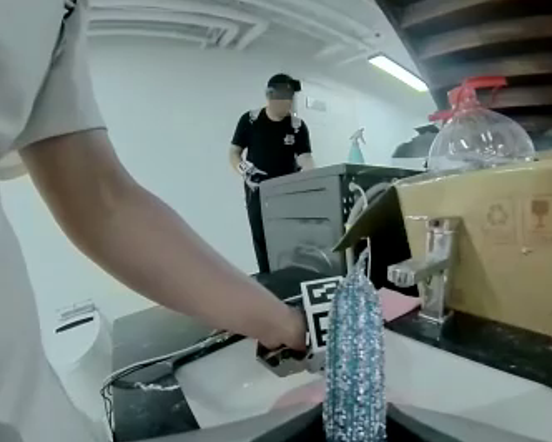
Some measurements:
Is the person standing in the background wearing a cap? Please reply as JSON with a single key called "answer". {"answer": "yes"}
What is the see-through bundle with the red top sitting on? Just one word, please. Box
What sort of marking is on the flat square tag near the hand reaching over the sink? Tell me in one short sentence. It has a blocky black-and-white pattern.
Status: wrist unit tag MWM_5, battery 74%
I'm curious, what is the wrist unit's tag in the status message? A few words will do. The tag is MWM_5
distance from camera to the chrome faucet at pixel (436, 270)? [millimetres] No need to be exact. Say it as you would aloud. two hundred eighty-four millimetres
